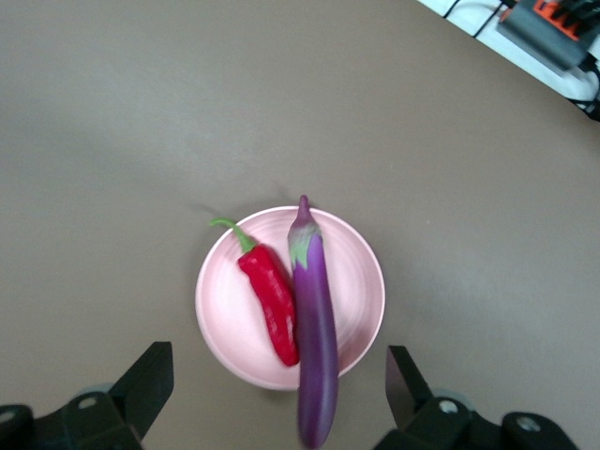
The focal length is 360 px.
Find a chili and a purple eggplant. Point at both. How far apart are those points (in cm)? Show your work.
Chili: at (259, 262), depth: about 36.3 cm
Purple eggplant: at (315, 327), depth: about 34.8 cm
Offset across the image: about 8.3 cm
Depth offset = 36.3 - 34.8 = 1.5 cm
Straight-line distance = sqrt(offset across the image^2 + depth offset^2) = sqrt(8.3^2 + 1.5^2) = 8.4 cm
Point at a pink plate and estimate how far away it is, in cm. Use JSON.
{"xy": [228, 307], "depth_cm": 39.8}
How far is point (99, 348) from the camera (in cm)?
40.2
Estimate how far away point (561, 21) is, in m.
0.362
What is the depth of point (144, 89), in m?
0.380
